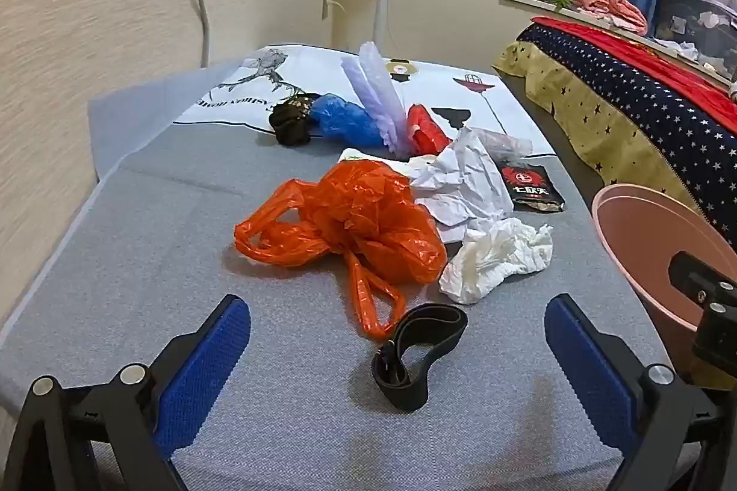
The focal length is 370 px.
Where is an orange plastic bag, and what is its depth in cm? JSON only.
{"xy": [360, 209], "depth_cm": 22.5}
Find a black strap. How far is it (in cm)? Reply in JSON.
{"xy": [430, 322], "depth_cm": 20.0}
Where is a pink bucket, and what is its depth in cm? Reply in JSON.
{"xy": [640, 225], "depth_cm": 43.6}
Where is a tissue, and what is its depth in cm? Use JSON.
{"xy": [497, 250], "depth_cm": 23.5}
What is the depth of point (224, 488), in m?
0.115
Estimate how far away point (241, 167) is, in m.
0.331
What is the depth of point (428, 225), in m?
0.238
